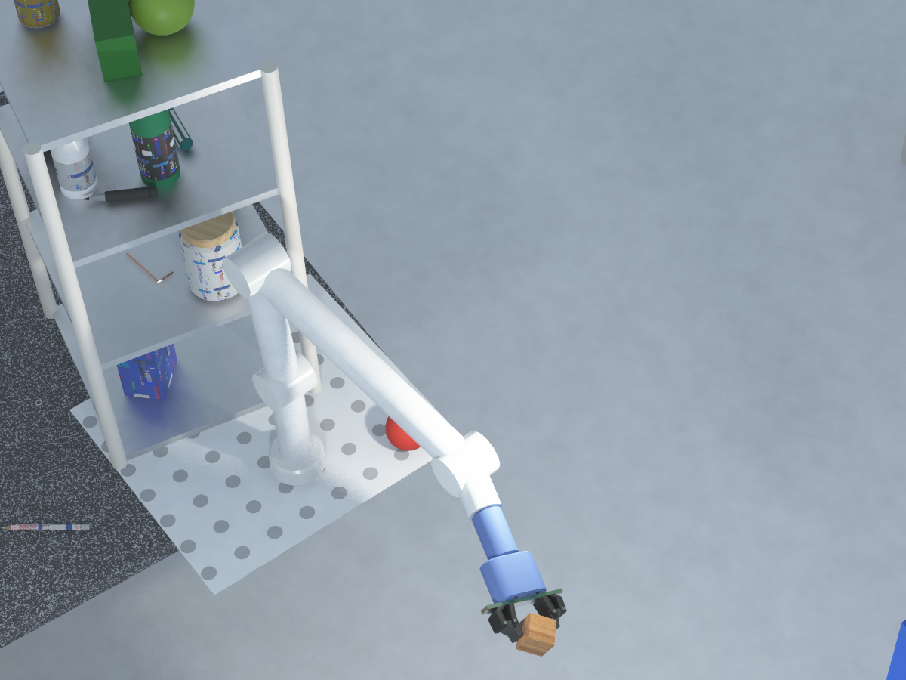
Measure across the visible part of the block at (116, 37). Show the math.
Physical size ≈ 4.7 cm
Endpoints: (95, 41), (134, 34)
Size in pixels = √((134 - 95)² + (41 - 34)²) = 40 px
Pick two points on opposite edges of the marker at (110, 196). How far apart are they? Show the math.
Physical size ≈ 9.6 cm
Endpoints: (84, 199), (156, 191)
Size in pixels = √((156 - 84)² + (199 - 191)²) = 72 px
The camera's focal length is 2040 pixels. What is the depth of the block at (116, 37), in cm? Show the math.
Depth = focal length · physical size / size in pixels = 2040 · 4.7 / 40 = 239.7 cm
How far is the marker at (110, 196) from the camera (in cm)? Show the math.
Depth = focal length · physical size / size in pixels = 2040 · 9.6 / 72 = 272.0 cm
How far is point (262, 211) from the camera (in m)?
3.245
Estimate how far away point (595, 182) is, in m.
4.141
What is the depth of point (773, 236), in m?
4.034
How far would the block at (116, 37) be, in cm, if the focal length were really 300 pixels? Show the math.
Depth = focal length · physical size / size in pixels = 300 · 4.7 / 40 = 35.2 cm
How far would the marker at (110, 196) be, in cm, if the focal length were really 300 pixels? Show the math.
Depth = focal length · physical size / size in pixels = 300 · 9.6 / 72 = 40.0 cm
